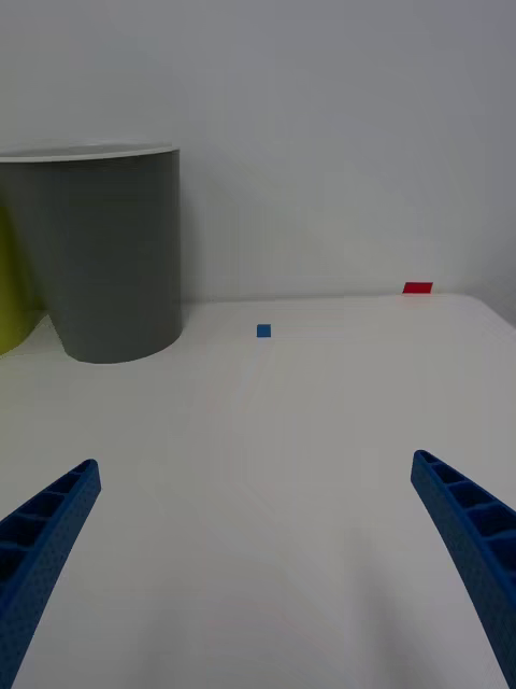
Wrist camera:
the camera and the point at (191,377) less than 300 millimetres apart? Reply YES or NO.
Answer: NO
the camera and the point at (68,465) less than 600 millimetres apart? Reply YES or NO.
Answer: YES
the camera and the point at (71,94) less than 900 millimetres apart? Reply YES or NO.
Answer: YES
